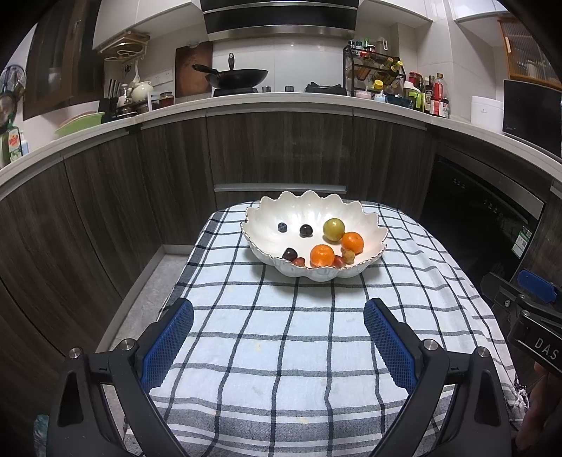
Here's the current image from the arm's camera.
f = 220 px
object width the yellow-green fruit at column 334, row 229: 2 inches
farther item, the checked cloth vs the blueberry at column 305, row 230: the blueberry
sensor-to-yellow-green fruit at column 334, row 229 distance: 17 inches
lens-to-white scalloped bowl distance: 21 inches
